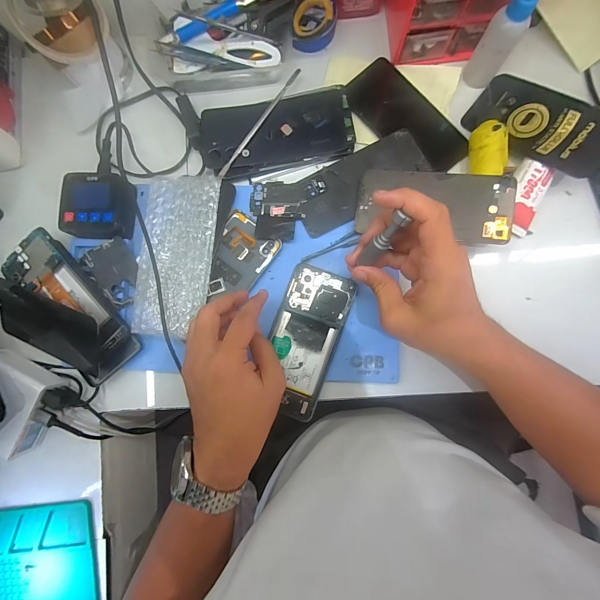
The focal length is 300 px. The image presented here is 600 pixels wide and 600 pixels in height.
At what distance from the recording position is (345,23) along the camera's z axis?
387mm

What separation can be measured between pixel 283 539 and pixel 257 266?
0.260 metres

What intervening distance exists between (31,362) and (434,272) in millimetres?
441

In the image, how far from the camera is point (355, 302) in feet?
1.105

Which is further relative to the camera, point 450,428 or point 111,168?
point 450,428

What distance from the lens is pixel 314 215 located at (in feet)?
1.137

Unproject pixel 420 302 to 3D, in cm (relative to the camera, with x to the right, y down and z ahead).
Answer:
(9.5, 0.2, 24.0)

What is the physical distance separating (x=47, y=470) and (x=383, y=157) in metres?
0.570

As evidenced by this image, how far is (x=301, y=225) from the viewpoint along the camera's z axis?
34.6 cm

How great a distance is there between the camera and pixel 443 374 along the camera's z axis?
12.94 inches

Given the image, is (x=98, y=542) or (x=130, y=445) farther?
(x=130, y=445)

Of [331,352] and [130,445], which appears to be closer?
[331,352]

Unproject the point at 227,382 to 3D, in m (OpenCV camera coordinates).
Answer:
(-0.055, 0.063, 0.229)

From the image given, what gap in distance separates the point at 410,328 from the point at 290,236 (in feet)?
0.542

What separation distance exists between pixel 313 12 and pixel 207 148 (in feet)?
0.671

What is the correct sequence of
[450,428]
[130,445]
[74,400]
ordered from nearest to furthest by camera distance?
[74,400], [130,445], [450,428]

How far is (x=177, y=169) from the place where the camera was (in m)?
0.363

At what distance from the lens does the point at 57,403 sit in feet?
1.031

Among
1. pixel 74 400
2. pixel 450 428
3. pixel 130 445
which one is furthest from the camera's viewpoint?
pixel 450 428

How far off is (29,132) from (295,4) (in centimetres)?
36.4

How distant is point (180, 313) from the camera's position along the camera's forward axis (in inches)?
12.18

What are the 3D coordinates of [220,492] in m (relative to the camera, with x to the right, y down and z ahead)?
(-0.066, 0.160, 0.250)

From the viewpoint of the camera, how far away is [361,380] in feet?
1.081
